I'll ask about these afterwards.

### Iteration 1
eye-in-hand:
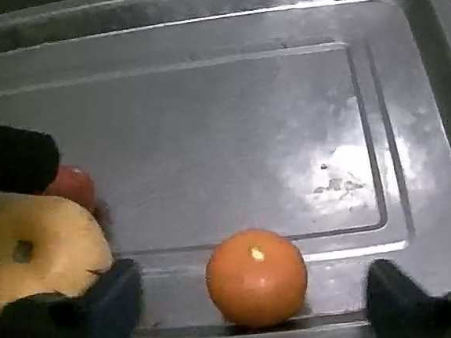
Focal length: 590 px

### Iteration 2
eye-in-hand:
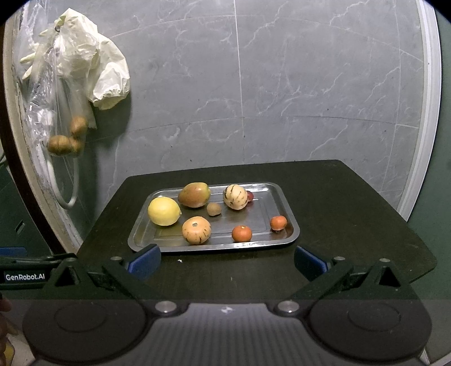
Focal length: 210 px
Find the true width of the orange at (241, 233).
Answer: ~3.2 centimeters
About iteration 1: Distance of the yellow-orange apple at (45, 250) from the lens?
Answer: ~16.9 centimeters
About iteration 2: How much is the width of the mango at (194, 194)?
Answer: ~6.5 centimeters
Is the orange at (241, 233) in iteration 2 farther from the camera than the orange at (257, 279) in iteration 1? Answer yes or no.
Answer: yes
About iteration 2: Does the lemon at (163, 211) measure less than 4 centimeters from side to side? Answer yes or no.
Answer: no
